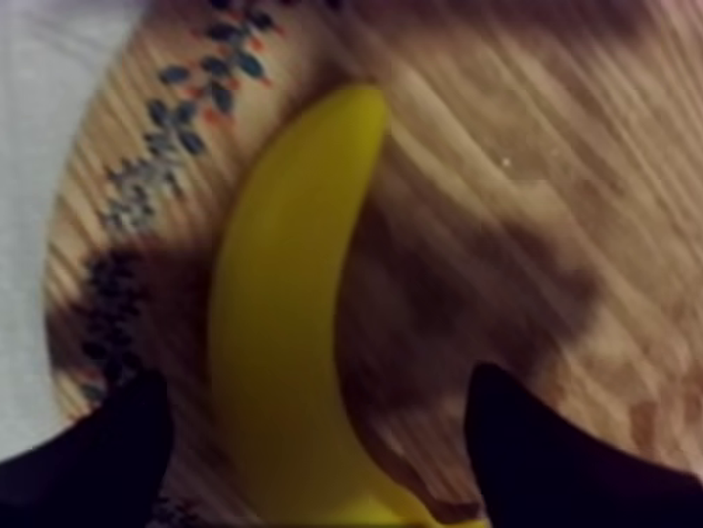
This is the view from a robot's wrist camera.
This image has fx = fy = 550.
Compute the depth of the banana seen at x=286, y=323 in camera coordinates. Give it in inches. Round it. Answer: From where the picture was taken, the banana seen at x=286, y=323 is about 5 inches away.
How far does the surface at x=594, y=225 lie from the point of view of this shot, in inches? Round it. Answer: The estimated depth of the surface at x=594, y=225 from the camera is 6 inches.
Q: distance between the surface at x=458, y=469 and the banana seen at x=286, y=323, in inches? Round it. Answer: The straight-line distance between the surface at x=458, y=469 and the banana seen at x=286, y=323 is 3 inches.
If you measured from the camera, would the surface at x=654, y=437 or the surface at x=239, y=221 be closer? Answer: Comparing how far the surface at x=654, y=437 and the surface at x=239, y=221 are from the camera, the nearer is the surface at x=239, y=221.
